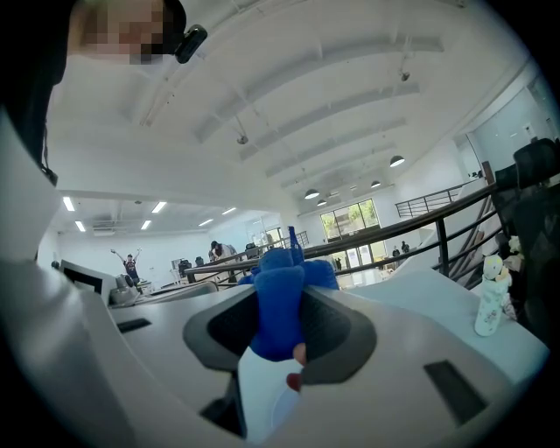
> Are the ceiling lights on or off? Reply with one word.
On.
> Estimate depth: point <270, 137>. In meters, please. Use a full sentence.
Measured from the camera, point <270, 137> is 3.15m away.
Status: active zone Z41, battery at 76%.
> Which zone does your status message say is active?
The active zone is Z41.
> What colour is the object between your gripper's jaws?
The object between my gripper's jaws is blue.
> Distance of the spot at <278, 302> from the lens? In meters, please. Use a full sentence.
The spot at <278, 302> lies at roughly 0.08m from the camera.
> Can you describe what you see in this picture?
A gripper holds an object above a pale table in a bright, white-walled room with a curved ceiling, dark railings and people in the background.
